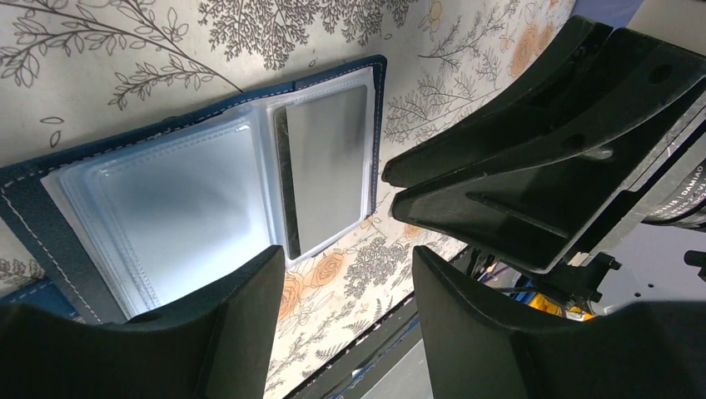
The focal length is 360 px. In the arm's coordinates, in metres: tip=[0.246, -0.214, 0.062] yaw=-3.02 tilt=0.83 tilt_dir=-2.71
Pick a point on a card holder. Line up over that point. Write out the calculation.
Card holder: at (248, 176)
Spot straight below the gripper: (288, 206)
Error right in the picture ≈ -0.016 m
Error up in the picture ≈ 0.024 m
Picture right, in the arm's axes = (cos(yaw), sin(yaw)) = (cos(-3.02), sin(-3.02)) = (-0.993, -0.121)
Picture up, in the arm's axes = (-sin(yaw), cos(yaw)) = (0.121, -0.993)
Move = error right × picture right + error up × picture up = -0.016 × (-0.993, -0.121) + 0.024 × (0.121, -0.993) = (0.019, -0.022) m
Goal = tip + move = (0.246, -0.214) + (0.019, -0.022) = (0.265, -0.236) m
Length of the move = √(0.019² + (-0.022)²) = 0.029 m
Lined up before the move (within 0.02 m)? 0.029 ≥ 0.02, so no
